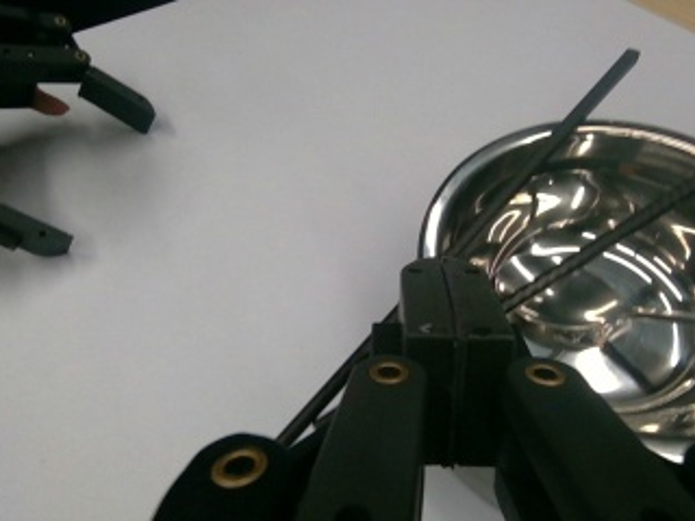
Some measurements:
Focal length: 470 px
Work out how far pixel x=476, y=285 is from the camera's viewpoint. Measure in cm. That's 9.2 centimeters.
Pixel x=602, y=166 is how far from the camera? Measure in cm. 19.2 centimeters, roughly.
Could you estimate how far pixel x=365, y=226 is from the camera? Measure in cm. 24.0 centimeters, roughly.
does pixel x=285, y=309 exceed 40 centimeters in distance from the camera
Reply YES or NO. NO.
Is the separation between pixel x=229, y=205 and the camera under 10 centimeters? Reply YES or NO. NO.
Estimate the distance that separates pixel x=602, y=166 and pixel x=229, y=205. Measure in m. It comes to 0.186 meters.
